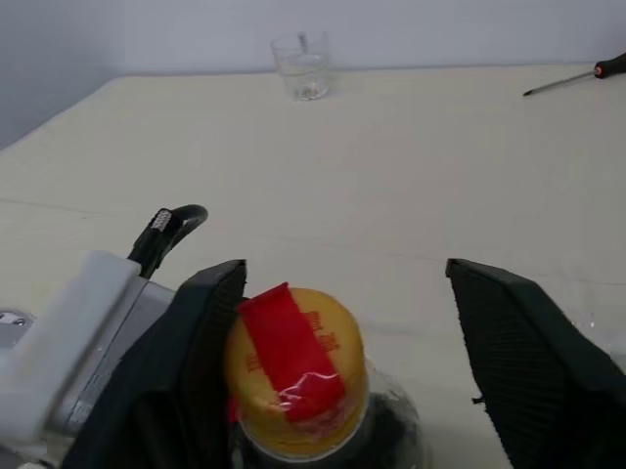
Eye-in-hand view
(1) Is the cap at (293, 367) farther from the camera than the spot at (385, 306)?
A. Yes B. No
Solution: B. No
